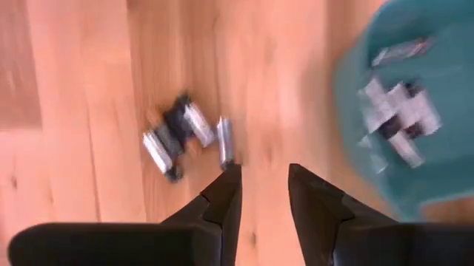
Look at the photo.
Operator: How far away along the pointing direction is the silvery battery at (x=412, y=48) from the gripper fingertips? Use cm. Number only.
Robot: 12.9
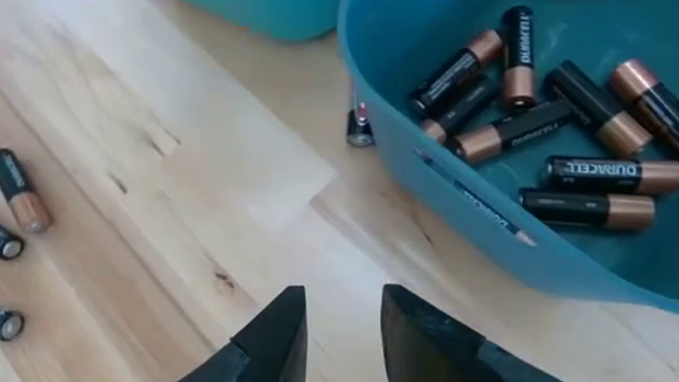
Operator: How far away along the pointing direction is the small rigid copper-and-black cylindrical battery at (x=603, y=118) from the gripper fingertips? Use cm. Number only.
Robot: 9.4
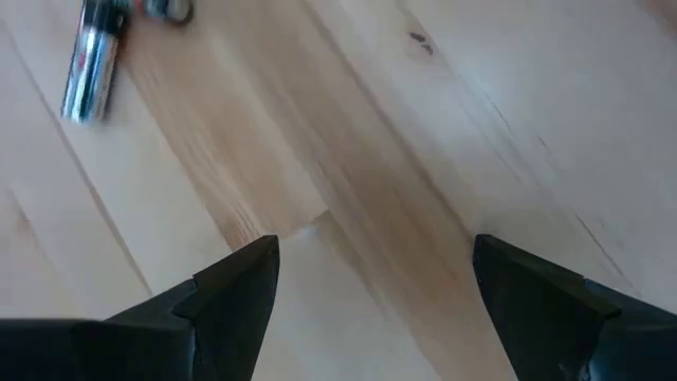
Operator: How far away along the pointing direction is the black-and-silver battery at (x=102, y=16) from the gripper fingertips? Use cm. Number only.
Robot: 5.6
